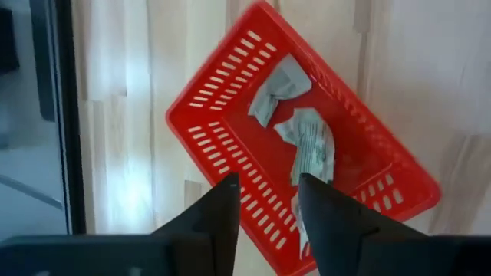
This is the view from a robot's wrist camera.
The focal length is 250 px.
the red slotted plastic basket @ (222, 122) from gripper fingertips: 5.2 inches
